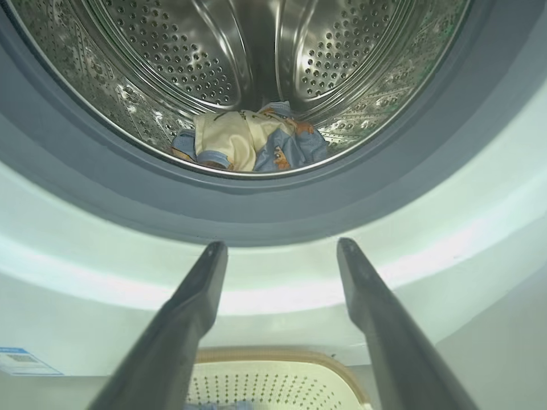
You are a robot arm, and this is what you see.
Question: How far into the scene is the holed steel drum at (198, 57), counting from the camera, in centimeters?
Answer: around 42.6cm

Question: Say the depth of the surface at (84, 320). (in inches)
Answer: around 10.2in

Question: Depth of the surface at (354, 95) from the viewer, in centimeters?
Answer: around 44.0cm

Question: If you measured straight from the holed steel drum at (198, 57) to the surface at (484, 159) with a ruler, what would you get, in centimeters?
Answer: around 41.0cm

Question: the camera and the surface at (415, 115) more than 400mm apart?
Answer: no

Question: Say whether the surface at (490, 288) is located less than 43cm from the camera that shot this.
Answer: yes

